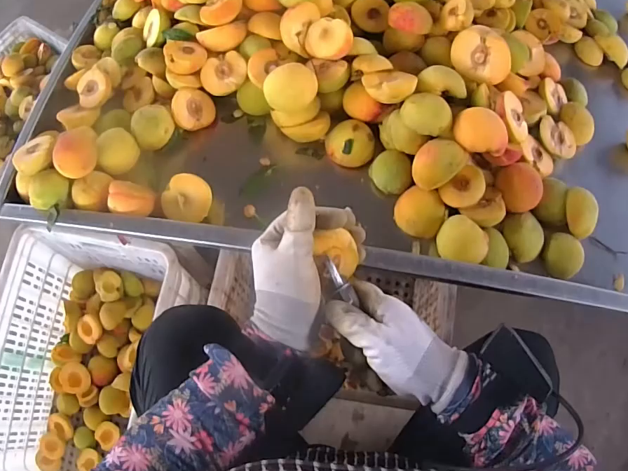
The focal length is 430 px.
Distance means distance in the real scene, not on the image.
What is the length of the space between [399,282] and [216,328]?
0.501 m

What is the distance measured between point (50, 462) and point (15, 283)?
397mm

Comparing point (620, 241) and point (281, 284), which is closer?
point (281, 284)

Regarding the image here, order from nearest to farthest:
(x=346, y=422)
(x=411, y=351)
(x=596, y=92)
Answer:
1. (x=411, y=351)
2. (x=596, y=92)
3. (x=346, y=422)

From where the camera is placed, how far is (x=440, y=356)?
329 mm

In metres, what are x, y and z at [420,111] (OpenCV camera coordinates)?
(0.122, -0.143, 0.470)

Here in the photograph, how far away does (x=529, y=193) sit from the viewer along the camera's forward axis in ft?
1.571

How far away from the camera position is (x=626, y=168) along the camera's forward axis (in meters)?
0.544

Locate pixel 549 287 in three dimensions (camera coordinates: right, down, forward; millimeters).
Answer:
(266, 51, 433)

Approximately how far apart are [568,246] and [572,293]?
0.074 meters

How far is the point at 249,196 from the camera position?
1.791ft

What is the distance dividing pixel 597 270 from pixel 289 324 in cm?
43.1

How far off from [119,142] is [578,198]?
23.36 inches

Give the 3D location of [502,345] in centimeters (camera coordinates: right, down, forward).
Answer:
(15.2, 8.3, 31.5)

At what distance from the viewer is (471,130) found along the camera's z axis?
0.460m

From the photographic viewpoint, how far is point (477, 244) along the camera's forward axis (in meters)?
0.460

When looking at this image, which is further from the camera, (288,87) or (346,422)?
(346,422)

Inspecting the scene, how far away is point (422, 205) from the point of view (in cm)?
49.7

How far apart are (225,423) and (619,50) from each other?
0.867m

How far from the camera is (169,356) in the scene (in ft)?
1.437

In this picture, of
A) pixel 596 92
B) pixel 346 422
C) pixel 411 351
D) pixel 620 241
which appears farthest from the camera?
pixel 346 422

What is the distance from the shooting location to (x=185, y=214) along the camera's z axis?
0.501m

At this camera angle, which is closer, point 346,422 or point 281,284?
point 281,284
